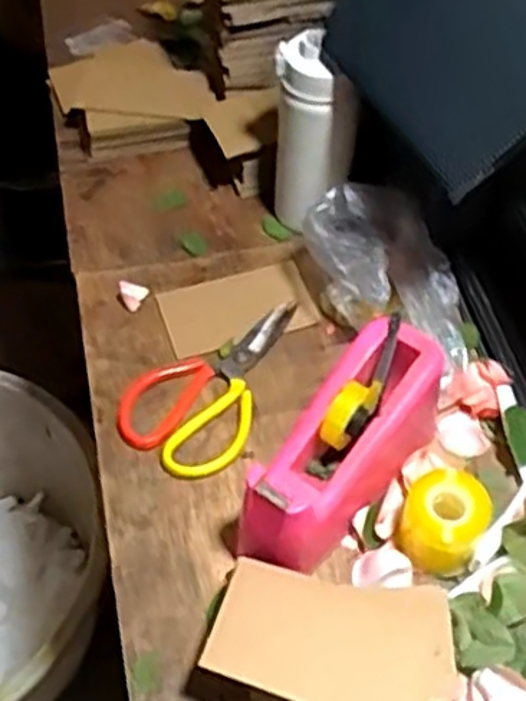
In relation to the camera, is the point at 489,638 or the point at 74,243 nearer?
the point at 489,638

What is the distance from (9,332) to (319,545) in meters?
1.291

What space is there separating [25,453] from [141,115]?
0.656 m

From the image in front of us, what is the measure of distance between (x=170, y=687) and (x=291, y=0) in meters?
0.638

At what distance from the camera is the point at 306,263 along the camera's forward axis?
0.844 metres

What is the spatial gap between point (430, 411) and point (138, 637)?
0.938ft

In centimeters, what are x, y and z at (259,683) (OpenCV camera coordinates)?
(-0.2, 21.4, 54.7)

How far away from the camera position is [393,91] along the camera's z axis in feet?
2.415

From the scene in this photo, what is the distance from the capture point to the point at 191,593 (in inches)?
25.62

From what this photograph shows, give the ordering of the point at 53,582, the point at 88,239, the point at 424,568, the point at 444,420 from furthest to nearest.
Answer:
the point at 53,582
the point at 88,239
the point at 444,420
the point at 424,568

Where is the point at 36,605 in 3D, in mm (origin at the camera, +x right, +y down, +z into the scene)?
(-350, 395, 1309)

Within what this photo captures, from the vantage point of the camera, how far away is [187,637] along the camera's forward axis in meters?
0.629

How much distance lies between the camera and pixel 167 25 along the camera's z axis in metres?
1.109

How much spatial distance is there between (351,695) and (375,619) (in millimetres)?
59

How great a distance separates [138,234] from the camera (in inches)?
33.55

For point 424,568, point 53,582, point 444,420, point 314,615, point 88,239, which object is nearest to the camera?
point 314,615

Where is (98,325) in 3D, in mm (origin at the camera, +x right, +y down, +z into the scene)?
(-151, -23, 785)

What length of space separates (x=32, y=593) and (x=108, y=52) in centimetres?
80.5

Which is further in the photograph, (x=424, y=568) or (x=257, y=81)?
(x=257, y=81)

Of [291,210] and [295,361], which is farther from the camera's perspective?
[291,210]

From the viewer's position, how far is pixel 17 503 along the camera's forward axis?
1.445 metres

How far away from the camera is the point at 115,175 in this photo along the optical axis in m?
0.908

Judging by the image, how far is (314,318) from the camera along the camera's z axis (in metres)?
0.800
